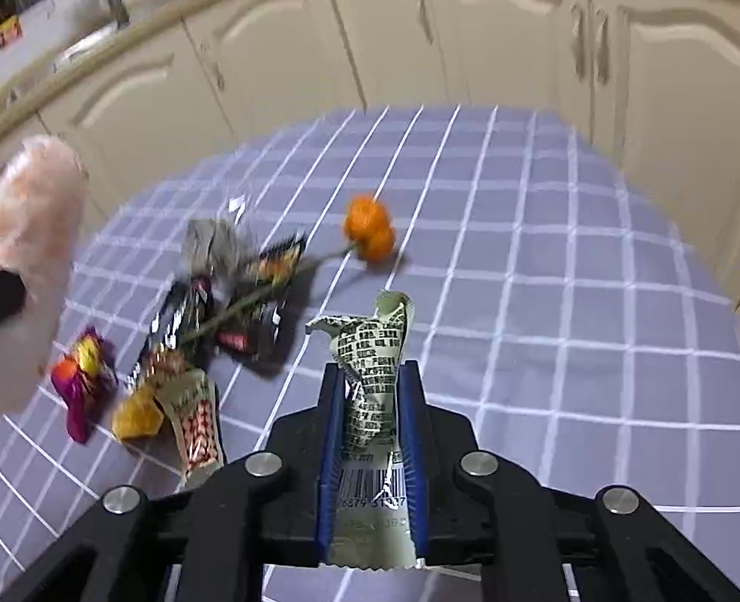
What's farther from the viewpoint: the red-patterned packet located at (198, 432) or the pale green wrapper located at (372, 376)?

red-patterned packet

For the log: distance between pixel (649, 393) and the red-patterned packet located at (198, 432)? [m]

0.219

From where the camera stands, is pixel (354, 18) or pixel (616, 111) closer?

pixel (616, 111)

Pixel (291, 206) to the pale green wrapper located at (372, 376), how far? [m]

0.240

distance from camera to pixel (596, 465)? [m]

0.169

